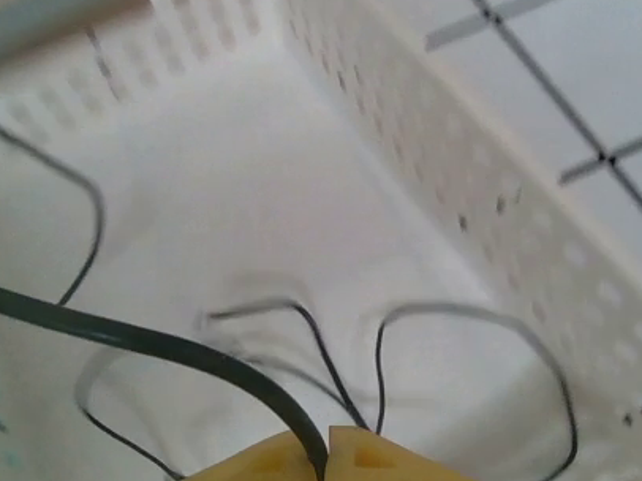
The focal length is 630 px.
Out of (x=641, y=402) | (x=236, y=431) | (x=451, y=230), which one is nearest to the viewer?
(x=641, y=402)

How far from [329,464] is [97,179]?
25.3cm

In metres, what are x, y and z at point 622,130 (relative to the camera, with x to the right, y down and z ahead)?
(0.140, -0.051, 0.291)

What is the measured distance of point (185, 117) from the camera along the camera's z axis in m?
0.31

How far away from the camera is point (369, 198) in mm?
284

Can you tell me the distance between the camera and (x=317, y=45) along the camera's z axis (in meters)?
0.30

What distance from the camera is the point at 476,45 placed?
1.054ft

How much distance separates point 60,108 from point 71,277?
0.08 meters

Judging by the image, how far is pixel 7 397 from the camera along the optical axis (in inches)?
9.91

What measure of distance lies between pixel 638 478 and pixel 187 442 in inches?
6.48

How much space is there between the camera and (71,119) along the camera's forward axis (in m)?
0.29

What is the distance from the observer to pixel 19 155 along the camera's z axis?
29.1 cm

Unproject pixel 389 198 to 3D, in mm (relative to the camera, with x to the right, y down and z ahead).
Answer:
(31, -19, 283)

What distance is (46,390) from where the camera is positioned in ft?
0.84

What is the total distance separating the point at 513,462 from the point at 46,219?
0.23 metres

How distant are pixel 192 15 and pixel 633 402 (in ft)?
0.79

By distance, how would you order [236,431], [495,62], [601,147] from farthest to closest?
[495,62]
[601,147]
[236,431]

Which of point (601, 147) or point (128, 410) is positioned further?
point (601, 147)

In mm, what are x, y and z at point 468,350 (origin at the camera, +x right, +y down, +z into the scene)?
(58, 43, 248)

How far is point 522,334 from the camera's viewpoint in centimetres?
24.7

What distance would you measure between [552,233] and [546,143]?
0.11 metres

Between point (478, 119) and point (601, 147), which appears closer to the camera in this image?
point (478, 119)
